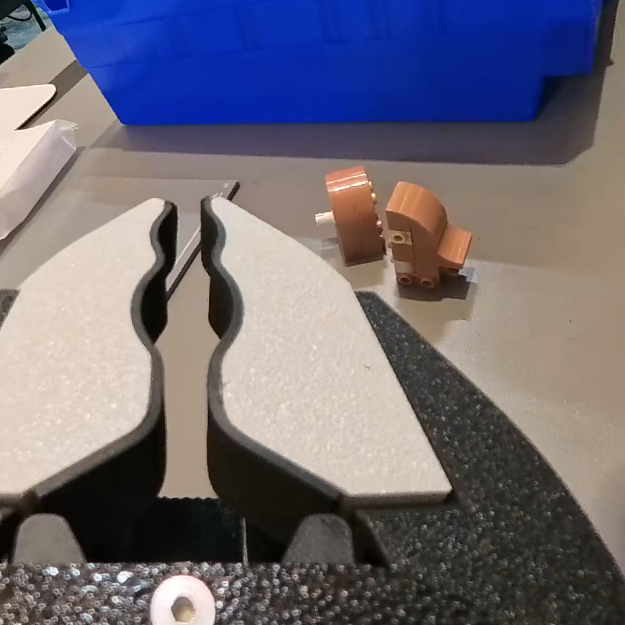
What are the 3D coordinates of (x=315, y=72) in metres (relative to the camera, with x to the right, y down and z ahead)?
(-0.001, -0.127, 0.274)

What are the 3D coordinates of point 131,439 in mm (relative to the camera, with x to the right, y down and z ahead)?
(-24, 16, 67)

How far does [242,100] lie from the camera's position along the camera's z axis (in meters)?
0.306

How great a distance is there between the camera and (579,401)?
0.184 m

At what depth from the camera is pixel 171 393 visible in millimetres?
207

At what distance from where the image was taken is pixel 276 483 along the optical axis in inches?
2.77

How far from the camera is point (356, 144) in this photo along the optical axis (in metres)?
0.287

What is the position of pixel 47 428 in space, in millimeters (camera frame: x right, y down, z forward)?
(-35, 15, 66)

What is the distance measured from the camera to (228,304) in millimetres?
95

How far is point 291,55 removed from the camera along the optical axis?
0.267m

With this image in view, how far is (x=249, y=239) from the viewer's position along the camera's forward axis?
0.352 ft

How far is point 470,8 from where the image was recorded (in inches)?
8.80

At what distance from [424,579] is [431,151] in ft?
0.778
